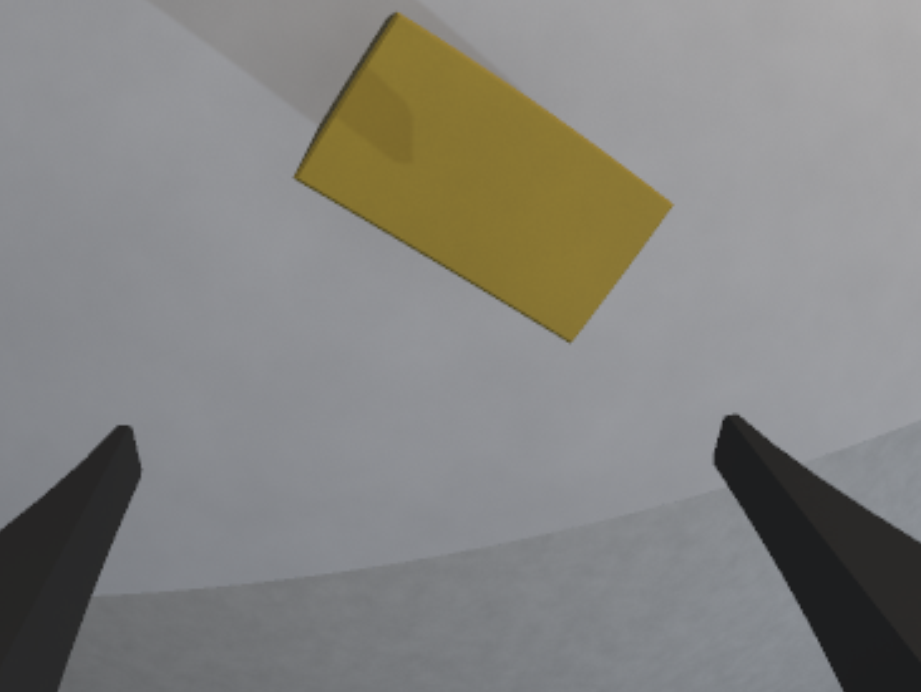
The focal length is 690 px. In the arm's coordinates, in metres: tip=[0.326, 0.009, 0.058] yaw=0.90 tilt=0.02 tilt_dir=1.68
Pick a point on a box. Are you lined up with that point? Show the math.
Box: pixel (479, 179)
Where the gripper would land: (405, 249)
Offset right in the picture ≈ 0.010 m
Offset up in the picture ≈ 0.039 m
Picture right, in the arm's axes = (cos(yaw), sin(yaw)) = (cos(0.90), sin(0.90)) = (0.622, 0.783)
Picture up, in the arm's axes = (-sin(yaw), cos(yaw)) = (-0.783, 0.622)
Move = offset right · picture right + offset up · picture up = 0.010 · (0.622, 0.783) + 0.039 · (-0.783, 0.622) = (-0.024, 0.032) m
New position = tip + move = (0.326, 0.009) + (-0.024, 0.032) = (0.302, 0.041) m
Distance to move = √((-0.024)² + 0.032²) = 0.040 m
Lined up (within 0.02 m)? 0.040 ≥ 0.02, so no
